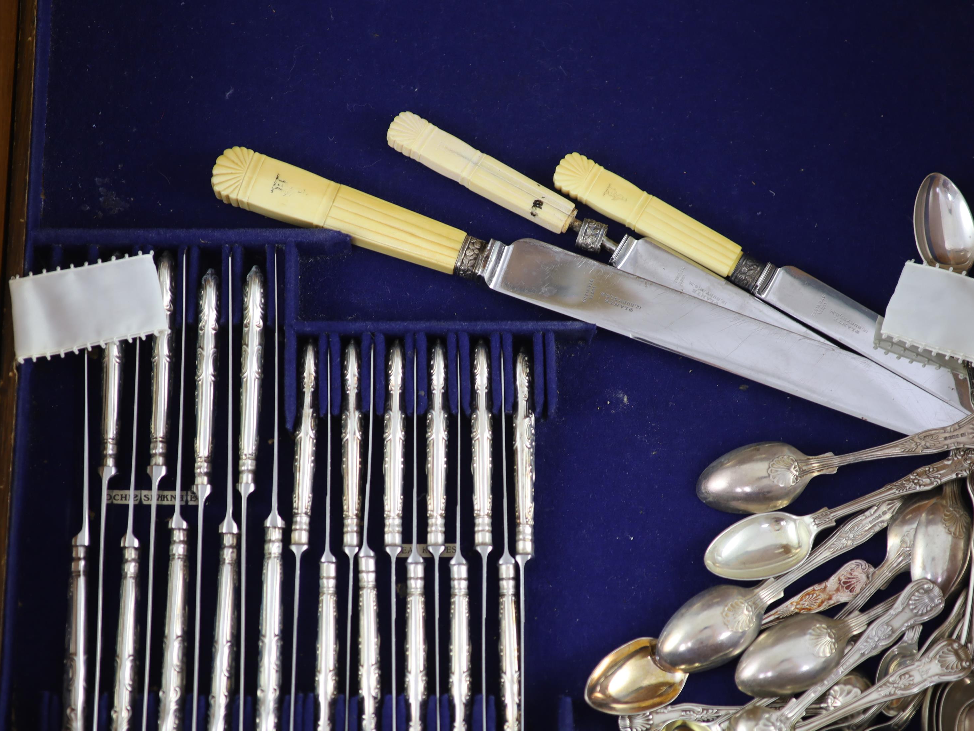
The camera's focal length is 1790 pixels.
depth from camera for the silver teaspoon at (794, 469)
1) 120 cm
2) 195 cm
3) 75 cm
3)
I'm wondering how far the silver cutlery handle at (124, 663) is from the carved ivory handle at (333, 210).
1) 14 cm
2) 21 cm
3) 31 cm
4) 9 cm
2)
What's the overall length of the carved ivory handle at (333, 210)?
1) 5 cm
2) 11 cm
2)
